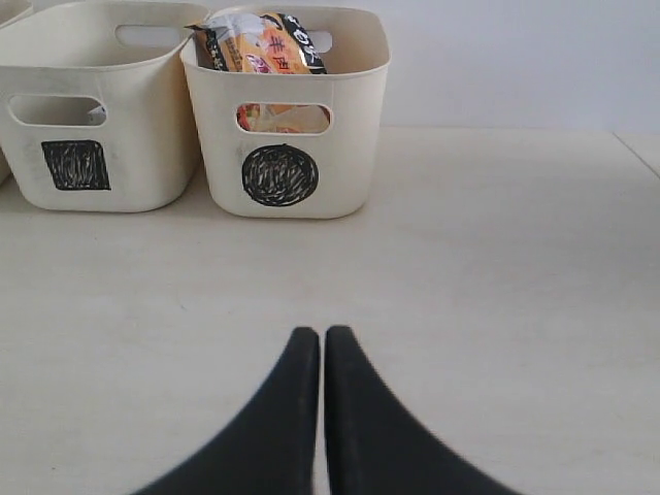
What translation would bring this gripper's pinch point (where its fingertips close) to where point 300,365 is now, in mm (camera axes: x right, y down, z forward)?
(-5, -6, -25)

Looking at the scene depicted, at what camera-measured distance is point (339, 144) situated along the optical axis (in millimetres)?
440

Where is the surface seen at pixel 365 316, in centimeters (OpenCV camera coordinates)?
(2.8, 6.8, 38.3)

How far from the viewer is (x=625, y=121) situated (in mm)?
665

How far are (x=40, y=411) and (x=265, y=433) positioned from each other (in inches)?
11.91

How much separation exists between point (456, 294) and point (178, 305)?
0.22 metres

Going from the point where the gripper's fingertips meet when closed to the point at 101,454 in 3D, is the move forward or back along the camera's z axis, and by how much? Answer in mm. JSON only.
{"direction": "forward", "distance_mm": 170}

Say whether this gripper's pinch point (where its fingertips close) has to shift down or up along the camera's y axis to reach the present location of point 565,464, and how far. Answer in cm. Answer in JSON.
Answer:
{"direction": "down", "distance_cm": 10.3}

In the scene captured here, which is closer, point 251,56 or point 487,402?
point 487,402

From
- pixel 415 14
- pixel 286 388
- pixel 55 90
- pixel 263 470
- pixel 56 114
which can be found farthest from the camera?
pixel 415 14

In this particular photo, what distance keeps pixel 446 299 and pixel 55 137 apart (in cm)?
35.6

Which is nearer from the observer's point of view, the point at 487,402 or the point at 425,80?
the point at 487,402

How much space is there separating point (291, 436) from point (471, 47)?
62.3 centimetres

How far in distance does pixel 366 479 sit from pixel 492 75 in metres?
0.65

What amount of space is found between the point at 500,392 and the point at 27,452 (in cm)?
28.5

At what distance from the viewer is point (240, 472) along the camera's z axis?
2.47 inches

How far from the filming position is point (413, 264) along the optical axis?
1.431ft

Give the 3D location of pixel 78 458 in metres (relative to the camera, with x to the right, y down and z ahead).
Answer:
(-0.140, 0.130, 0.287)

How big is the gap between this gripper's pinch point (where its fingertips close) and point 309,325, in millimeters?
258

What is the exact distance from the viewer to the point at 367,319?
380mm

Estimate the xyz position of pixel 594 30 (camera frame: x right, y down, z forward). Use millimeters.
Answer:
(311, -228, 599)

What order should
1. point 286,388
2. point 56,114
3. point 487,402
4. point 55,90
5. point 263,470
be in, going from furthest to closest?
1. point 56,114
2. point 55,90
3. point 487,402
4. point 286,388
5. point 263,470

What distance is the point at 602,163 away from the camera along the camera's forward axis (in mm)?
601

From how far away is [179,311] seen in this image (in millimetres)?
385

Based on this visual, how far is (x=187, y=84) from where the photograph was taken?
1.531 feet

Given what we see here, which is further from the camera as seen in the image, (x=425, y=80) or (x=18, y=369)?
(x=425, y=80)

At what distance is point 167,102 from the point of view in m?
0.45
